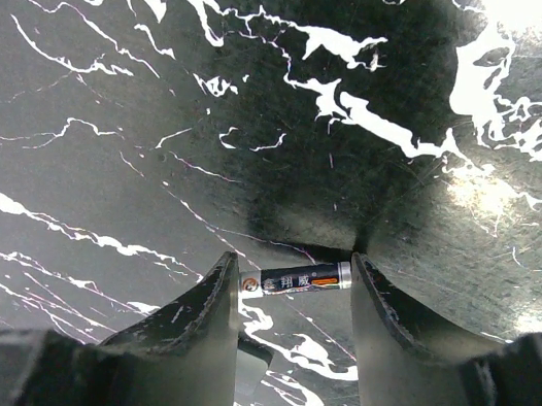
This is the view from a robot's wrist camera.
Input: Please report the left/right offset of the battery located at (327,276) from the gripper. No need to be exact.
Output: 1 cm right
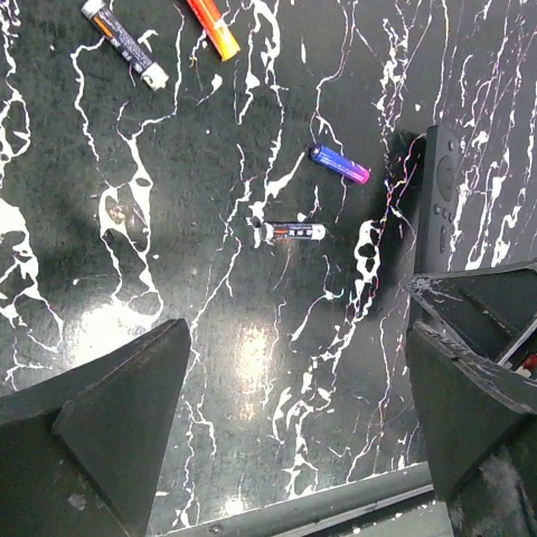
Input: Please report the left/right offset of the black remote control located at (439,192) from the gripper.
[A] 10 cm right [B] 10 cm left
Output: A
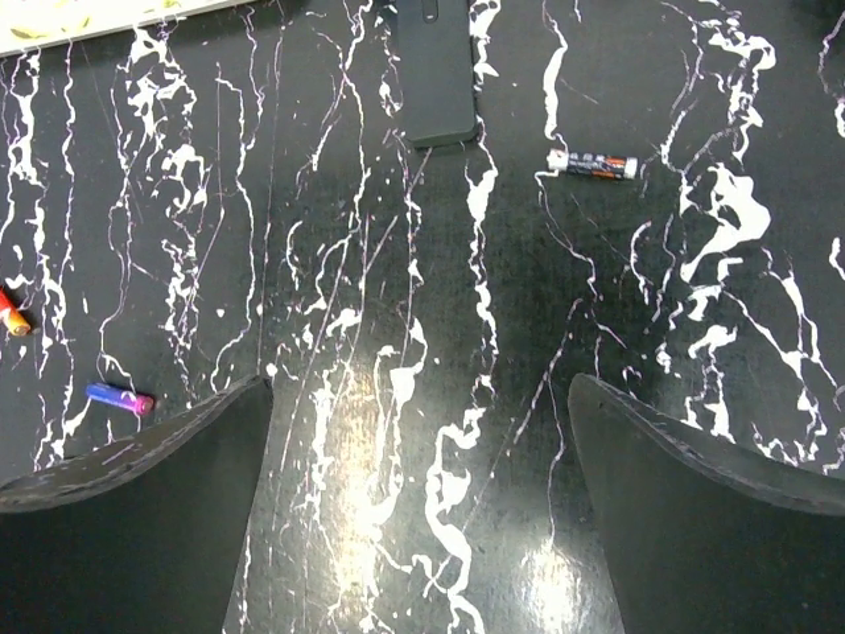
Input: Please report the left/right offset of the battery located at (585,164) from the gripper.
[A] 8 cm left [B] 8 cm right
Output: B
